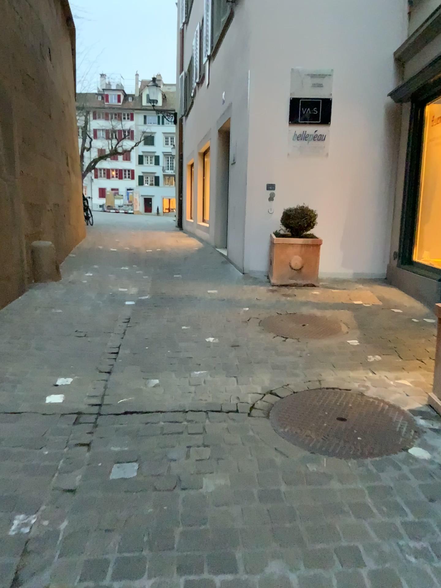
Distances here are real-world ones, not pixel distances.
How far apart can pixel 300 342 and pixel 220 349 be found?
63 centimetres

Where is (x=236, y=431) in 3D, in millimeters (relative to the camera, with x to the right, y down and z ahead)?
(83, 707, 2385)

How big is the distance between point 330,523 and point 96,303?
341 cm

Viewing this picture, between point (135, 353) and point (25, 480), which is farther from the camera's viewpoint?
point (135, 353)

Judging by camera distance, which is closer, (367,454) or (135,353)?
(367,454)

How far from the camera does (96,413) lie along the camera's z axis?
256 centimetres

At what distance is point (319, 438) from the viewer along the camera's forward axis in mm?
2314

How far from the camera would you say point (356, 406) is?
264 centimetres

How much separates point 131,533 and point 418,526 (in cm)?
101

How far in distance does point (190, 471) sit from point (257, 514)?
39 centimetres

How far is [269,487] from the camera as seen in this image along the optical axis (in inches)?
76.6

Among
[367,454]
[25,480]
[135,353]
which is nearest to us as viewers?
[25,480]

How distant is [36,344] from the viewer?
3.53m

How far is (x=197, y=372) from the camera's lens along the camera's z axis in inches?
122

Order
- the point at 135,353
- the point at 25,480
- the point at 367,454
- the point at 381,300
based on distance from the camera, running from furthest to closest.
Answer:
1. the point at 381,300
2. the point at 135,353
3. the point at 367,454
4. the point at 25,480

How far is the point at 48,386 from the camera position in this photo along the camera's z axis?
9.39 ft

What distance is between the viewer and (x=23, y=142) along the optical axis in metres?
4.76

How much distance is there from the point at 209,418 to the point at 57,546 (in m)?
1.03

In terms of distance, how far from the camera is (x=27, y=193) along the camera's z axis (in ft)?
16.1

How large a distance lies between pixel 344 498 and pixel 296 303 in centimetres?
296

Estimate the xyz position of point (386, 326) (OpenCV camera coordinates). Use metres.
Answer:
(1.37, 0.32, 4.01)

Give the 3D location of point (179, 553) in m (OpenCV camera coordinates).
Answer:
(-0.13, 0.88, 1.61)
